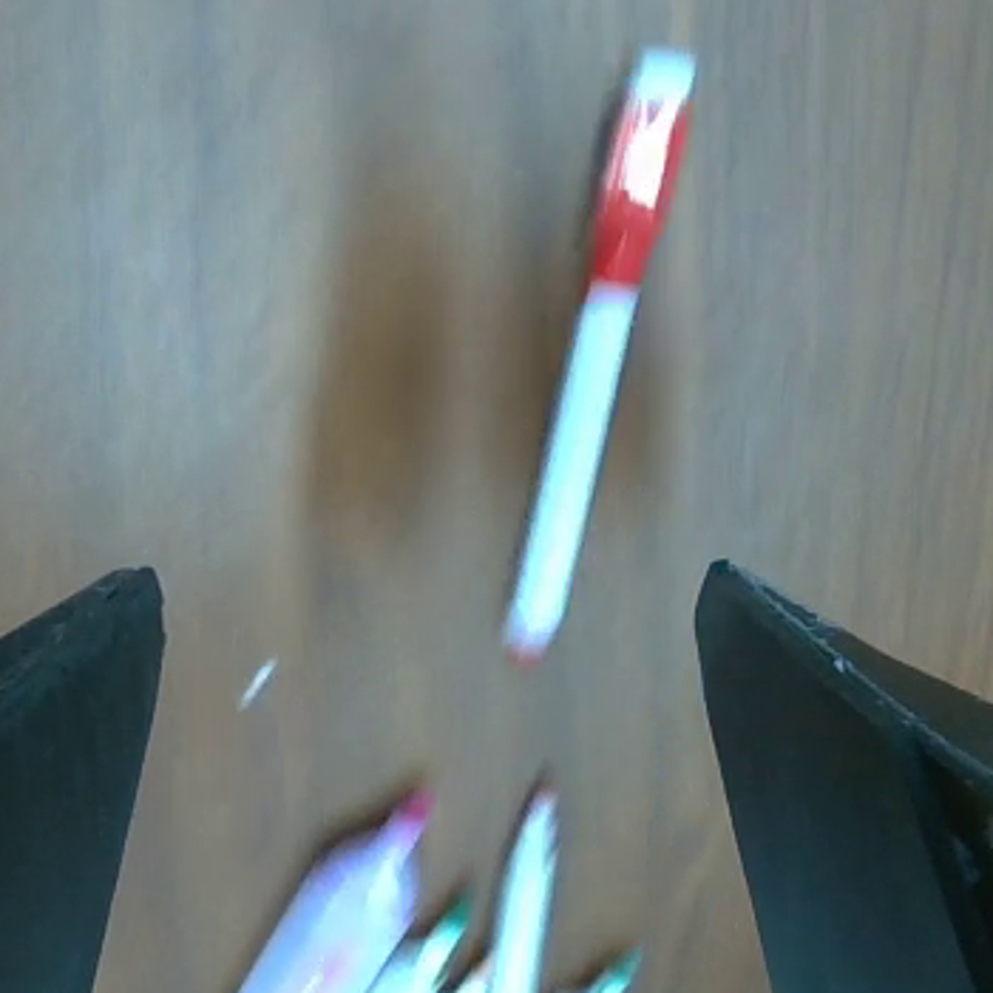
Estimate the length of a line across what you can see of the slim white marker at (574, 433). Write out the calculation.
Physical size ≈ 12.0 cm
Endpoints: (518, 662), (670, 51)
Apparent size = √((670 - 518)² + (662 - 51)²) = 630 px
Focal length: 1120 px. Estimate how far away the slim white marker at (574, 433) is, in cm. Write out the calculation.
Distance from the camera = focal length × physical size / apparent size = 1120 × 12.0 / 630 = 21.3 cm
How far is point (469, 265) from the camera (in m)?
0.207
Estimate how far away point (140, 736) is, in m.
0.140
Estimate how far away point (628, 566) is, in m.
0.223
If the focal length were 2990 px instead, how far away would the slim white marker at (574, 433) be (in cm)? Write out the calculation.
Distance from the camera = focal length × physical size / apparent size = 2990 × 12.0 / 630 = 57.0 cm
